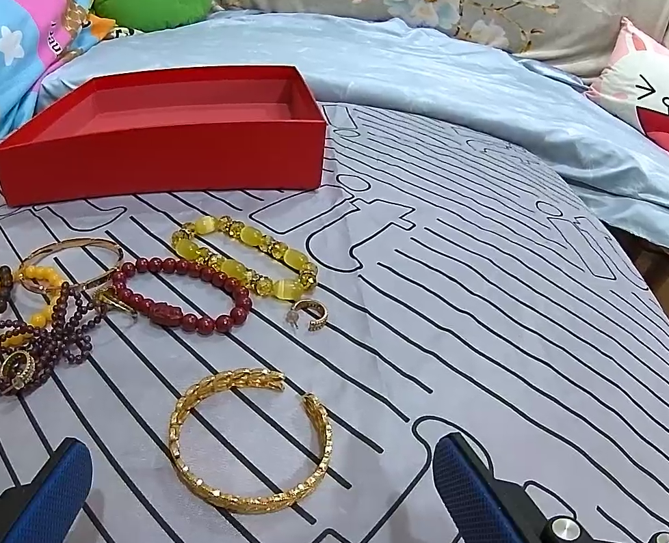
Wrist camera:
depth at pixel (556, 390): 18 cm
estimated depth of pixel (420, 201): 31 cm
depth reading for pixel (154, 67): 49 cm
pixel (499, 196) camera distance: 34 cm
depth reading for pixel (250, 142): 26 cm
